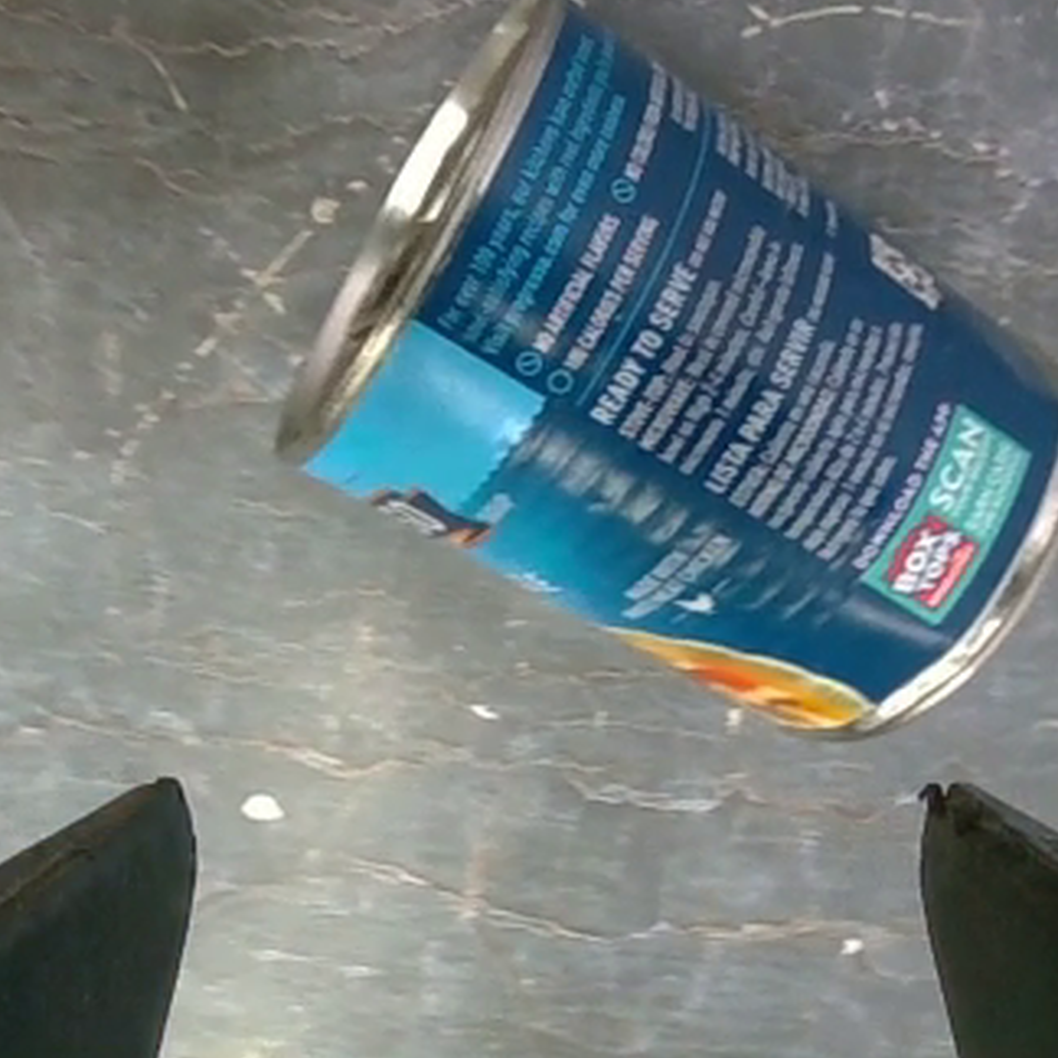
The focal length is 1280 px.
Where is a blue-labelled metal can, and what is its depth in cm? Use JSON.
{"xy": [680, 354], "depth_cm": 17.9}
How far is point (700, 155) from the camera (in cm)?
18.2
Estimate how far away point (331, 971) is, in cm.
31.2
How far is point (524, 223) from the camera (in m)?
0.169
